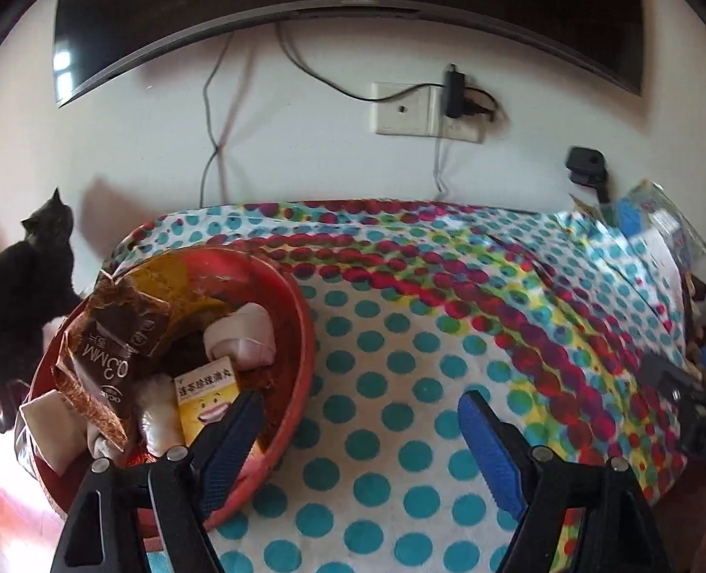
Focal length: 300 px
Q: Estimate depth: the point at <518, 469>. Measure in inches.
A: 2.3
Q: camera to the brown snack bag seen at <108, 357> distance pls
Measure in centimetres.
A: 16.0
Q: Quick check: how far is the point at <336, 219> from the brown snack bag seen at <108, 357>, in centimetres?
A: 35.2
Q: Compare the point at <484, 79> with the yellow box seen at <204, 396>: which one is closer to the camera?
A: yellow box seen at <204, 396>
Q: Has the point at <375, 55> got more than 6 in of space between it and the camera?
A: yes
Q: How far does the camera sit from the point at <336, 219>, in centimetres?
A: 43.7
